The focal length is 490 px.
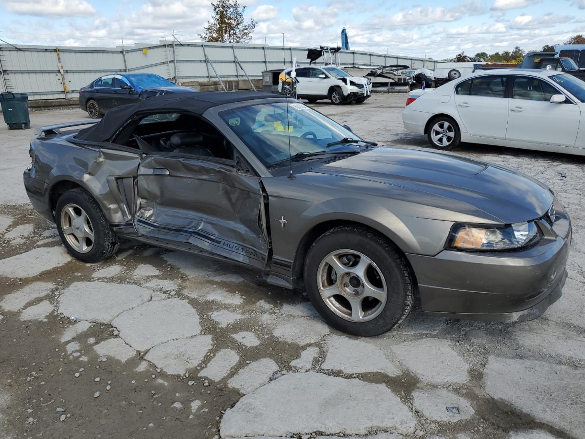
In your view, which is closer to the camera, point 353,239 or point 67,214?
point 353,239

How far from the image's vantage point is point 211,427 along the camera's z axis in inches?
93.3

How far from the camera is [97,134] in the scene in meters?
4.27

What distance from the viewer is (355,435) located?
2.28 meters

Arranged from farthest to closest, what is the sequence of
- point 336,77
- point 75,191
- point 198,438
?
point 336,77 > point 75,191 > point 198,438

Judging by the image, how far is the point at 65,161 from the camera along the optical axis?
4.33m

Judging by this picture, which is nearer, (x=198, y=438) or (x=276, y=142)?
(x=198, y=438)

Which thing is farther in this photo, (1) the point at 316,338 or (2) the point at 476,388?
(1) the point at 316,338

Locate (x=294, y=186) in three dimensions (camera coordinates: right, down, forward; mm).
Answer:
(11, -210, 3156)

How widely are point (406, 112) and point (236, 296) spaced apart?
6791mm

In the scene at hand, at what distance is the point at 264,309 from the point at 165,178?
1.29 meters

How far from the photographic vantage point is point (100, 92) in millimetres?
15598

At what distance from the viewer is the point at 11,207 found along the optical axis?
6339 mm

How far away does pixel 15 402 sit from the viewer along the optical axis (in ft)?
8.60

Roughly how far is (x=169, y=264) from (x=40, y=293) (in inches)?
40.8

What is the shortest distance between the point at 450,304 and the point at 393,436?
826 millimetres

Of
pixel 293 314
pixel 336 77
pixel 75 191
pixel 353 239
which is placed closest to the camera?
pixel 353 239

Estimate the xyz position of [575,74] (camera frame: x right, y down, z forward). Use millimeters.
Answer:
(8347, -4271, 14548)

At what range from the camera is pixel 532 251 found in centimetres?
269

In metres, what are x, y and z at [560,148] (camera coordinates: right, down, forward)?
(4.21, -1.12, 7.76)

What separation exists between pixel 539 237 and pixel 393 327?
3.22 ft

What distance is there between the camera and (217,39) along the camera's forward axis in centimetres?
3954

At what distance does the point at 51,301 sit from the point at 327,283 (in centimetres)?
218
